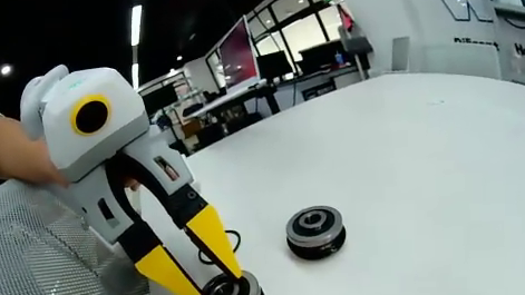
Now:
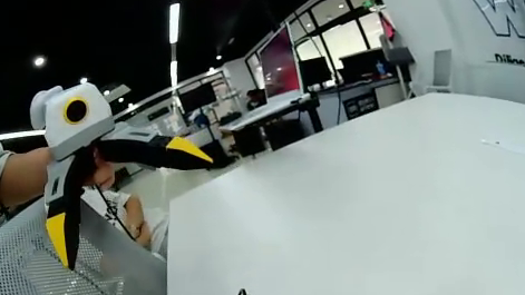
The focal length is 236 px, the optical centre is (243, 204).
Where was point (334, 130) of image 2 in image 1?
[293, 109]
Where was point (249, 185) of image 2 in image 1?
[213, 159]
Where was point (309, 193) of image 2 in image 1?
[266, 154]
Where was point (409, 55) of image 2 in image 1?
[367, 44]
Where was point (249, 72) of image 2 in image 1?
[209, 71]
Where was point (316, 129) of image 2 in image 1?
[274, 112]
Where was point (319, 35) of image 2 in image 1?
[279, 30]
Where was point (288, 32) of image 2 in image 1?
[245, 25]
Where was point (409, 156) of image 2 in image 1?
[357, 119]
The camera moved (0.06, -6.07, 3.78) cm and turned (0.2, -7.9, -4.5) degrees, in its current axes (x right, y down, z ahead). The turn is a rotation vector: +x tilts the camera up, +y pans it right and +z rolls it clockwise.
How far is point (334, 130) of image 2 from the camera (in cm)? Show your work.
Same point in image 1: (293, 109)
Lens distortion: too large to triangulate
Depth ≈ 62.0 cm
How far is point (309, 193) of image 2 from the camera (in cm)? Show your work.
Same point in image 1: (266, 154)
Lens distortion: small
Without the rotation = (266, 154) rotated by (-0.2, 7.9, 4.5) degrees = (303, 157)
Shift in y = 157 - 193 = -36 px
Pixels from centre = 157 - 204 = -47 px
Depth = (focal length × move down - pixels from centre × move ahead) / shift = (236 × (-6.07) - (-47) × 3.78) / (-36) = (-1432.52 - (-177.66)) / (-36) = -1254.86 / (-36) = 34.9 cm
